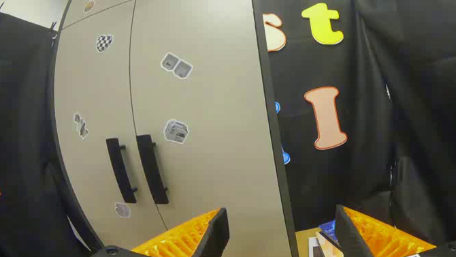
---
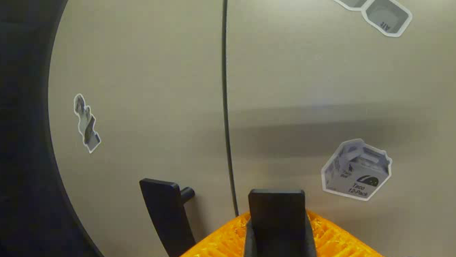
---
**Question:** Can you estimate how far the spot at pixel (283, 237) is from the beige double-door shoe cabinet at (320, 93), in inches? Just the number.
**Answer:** 4

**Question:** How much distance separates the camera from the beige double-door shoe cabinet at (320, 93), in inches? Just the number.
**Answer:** 5

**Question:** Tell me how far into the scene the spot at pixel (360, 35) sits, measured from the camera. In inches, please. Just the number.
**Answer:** 4

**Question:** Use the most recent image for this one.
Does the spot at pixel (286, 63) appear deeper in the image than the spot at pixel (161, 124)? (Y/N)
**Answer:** N.

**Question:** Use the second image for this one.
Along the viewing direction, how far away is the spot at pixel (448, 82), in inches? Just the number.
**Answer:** 3

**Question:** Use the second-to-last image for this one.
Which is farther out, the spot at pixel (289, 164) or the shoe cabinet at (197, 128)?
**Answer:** spot at pixel (289, 164)

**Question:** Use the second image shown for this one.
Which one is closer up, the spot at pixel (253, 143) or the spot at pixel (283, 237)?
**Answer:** spot at pixel (283, 237)

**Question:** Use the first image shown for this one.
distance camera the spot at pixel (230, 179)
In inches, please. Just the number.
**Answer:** 15

